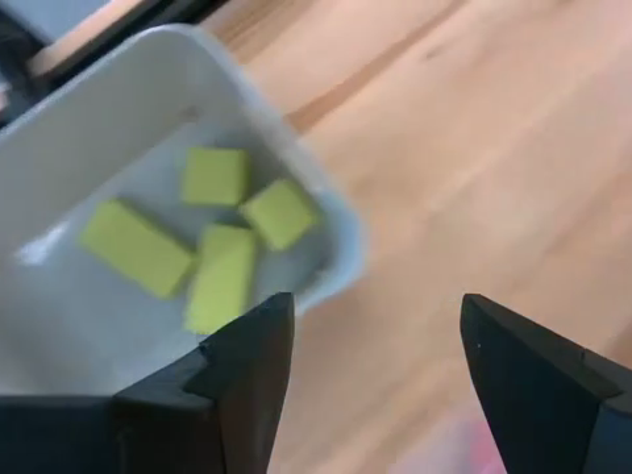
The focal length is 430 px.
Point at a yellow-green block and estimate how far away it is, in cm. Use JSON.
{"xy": [128, 242], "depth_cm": 23.6}
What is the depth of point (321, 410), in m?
0.249
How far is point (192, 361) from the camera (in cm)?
6.8
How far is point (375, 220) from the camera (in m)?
0.259
